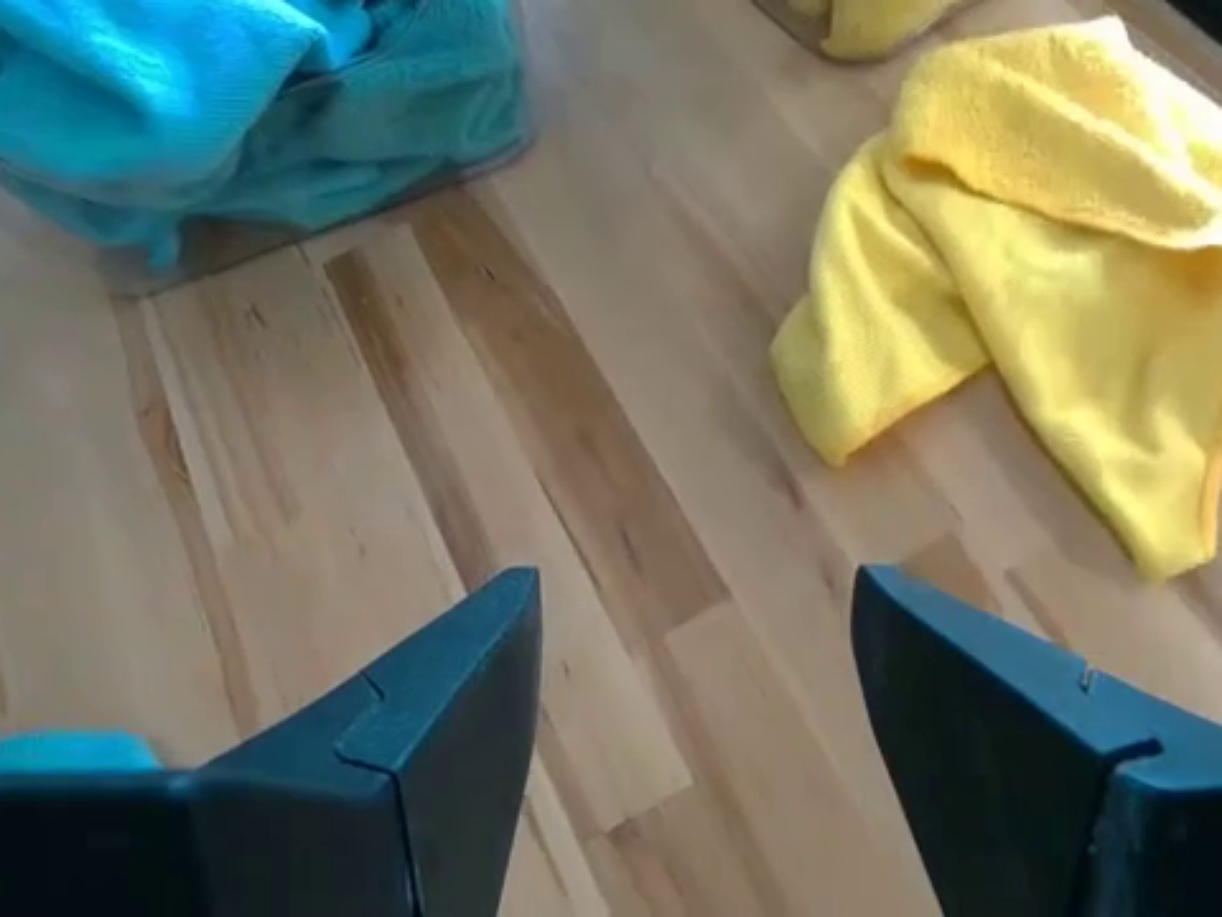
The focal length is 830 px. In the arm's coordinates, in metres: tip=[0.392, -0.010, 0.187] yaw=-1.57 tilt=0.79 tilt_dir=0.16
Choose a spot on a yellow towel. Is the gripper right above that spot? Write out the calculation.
Yellow towel: at (1060, 220)
Spot straight below the gripper: (750, 739)
Error right in the picture ≈ 0.130 m
Error up in the picture ≈ 0.190 m
Picture right, in the arm's axes = (cos(yaw), sin(yaw)) = (cos(-1.57), sin(-1.57)) = (0.001, -1.000)
Picture up, in the arm's axes = (-sin(yaw), cos(yaw)) = (1.000, 0.001)
Move = error right * picture right + error up * picture up = 0.130 * (0.001, -1.000) + 0.190 * (1.000, 0.001) = (0.190, -0.130) m
New position = tip + move = (0.392, -0.010) + (0.190, -0.130) = (0.582, -0.140) m
Distance to move = sqrt(0.190^2 + (-0.130)^2) = 0.230 m
Lined up (within 0.02 m)? 0.230 >= 0.02, so no
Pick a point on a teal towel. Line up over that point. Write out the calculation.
Teal towel: at (59, 750)
Spot straight below the gripper: (750, 739)
Error right in the picture ≈ -0.249 m
Error up in the picture ≈ -0.005 m
Picture right, in the arm's axes = (cos(yaw), sin(yaw)) = (cos(-1.57), sin(-1.57)) = (0.001, -1.000)
Picture up, in the arm's axes = (-sin(yaw), cos(yaw)) = (1.000, 0.001)
Move = error right * picture right + error up * picture up = -0.249 * (0.001, -1.000) + (-0.005) * (1.000, 0.001) = (-0.005, 0.249) m
New position = tip + move = (0.392, -0.010) + (-0.005, 0.249) = (0.387, 0.239) m
Distance to move = sqrt((-0.005)^2 + 0.249^2) = 0.249 m
Already lined up (within 0.02 m)? 0.249 >= 0.02, so no
